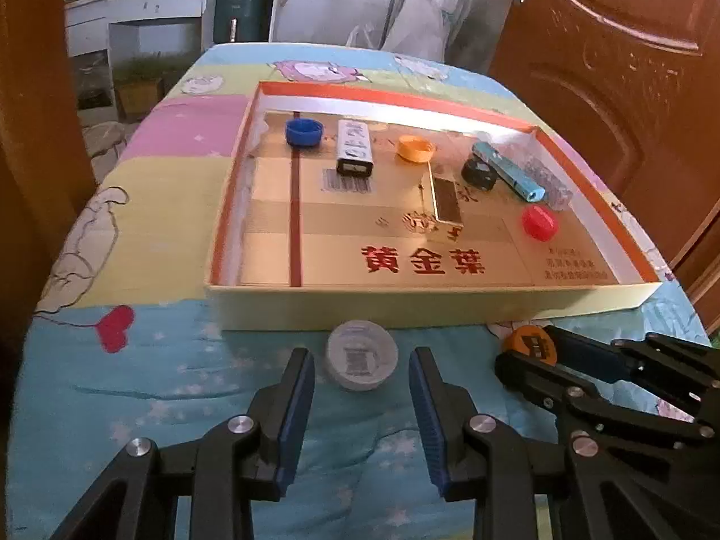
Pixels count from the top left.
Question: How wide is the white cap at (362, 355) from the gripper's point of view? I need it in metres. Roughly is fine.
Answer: ~0.03 m

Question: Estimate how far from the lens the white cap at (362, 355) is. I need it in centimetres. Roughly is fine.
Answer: ~15 cm

